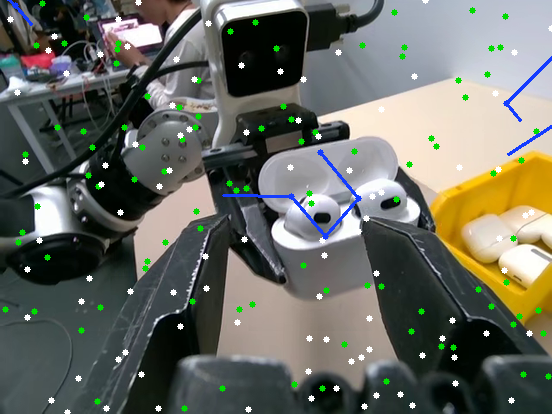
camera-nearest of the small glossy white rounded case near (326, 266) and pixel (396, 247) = pixel (396, 247)
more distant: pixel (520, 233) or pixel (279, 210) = pixel (520, 233)
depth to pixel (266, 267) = 120 mm
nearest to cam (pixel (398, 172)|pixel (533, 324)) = pixel (398, 172)
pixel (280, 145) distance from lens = 167 mm
